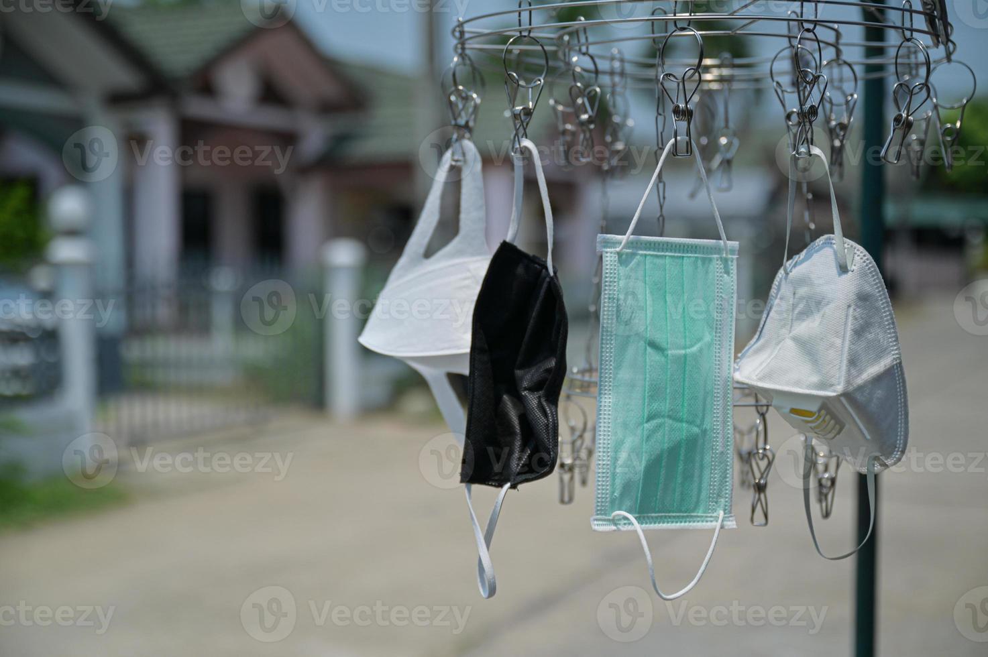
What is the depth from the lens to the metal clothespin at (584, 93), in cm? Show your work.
Opposite edges: (583, 25), (586, 162)
Physical size across the view ≈ 34.8 cm
Apparent size = sqrt((586 - 583)^2 + (162 - 25)^2) = 137 px
Focal length ≈ 950 px
Depth = focal length * physical size / apparent size = 950 * 34.8 / 137 = 241.3 cm
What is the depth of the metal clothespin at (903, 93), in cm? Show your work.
Opposite edges: (916, 38), (897, 164)
Physical size across the view ≈ 26.0 cm
Apparent size = sqrt((916 - 897)^2 + (164 - 38)^2) = 127 px
Depth = focal length * physical size / apparent size = 950 * 26.0 / 127 = 194.5 cm
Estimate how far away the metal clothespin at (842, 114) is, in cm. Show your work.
Opposite edges: (839, 31), (835, 182)
Physical size across the view ≈ 39.3 cm
Apparent size = sqrt((839 - 835)^2 + (182 - 31)^2) = 151 px
Depth = focal length * physical size / apparent size = 950 * 39.3 / 151 = 247.3 cm
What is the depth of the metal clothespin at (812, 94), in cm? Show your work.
Opposite edges: (810, 26), (809, 158)
Physical size across the view ≈ 25.4 cm
Apparent size = sqrt((810 - 809)^2 + (158 - 26)^2) = 132 px
Depth = focal length * physical size / apparent size = 950 * 25.4 / 132 = 182.8 cm
